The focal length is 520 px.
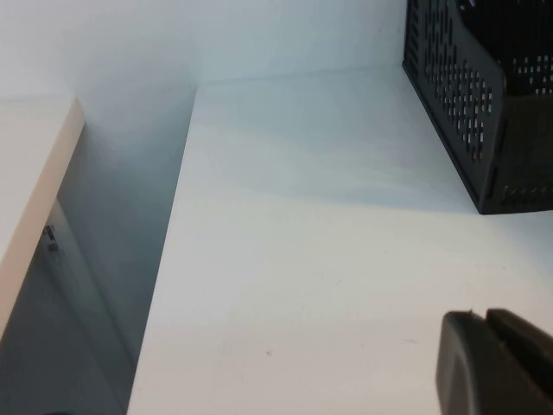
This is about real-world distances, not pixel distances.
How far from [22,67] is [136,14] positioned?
0.483 feet

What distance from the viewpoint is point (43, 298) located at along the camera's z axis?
2.013 feet

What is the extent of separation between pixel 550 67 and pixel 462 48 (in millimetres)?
192

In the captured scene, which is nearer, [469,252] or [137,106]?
[469,252]

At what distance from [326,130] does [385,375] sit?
276 millimetres

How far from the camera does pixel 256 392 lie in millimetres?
296

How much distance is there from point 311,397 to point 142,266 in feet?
1.802

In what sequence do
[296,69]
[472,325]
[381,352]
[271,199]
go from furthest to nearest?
[296,69] → [271,199] → [381,352] → [472,325]

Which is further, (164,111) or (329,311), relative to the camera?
(164,111)

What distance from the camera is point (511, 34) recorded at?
54.3 cm

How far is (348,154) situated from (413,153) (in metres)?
0.057

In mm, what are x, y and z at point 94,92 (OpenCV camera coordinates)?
(-207, -141, 609)

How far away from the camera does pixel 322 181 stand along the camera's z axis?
446mm

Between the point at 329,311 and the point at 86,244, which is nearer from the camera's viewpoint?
the point at 329,311

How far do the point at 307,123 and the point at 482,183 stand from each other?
19.4 centimetres

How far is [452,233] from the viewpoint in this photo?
0.378 m

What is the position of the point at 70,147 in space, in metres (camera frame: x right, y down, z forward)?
(-0.219, -0.073, 0.566)

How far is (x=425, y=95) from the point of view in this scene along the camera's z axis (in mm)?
518

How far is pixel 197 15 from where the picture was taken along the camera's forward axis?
0.561m

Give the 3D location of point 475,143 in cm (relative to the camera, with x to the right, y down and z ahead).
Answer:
(15.2, -5.4, 39.4)

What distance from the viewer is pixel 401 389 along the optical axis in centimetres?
28.7

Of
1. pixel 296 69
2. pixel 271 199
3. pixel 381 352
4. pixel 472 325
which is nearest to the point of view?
pixel 472 325

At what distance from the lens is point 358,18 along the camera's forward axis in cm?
56.7
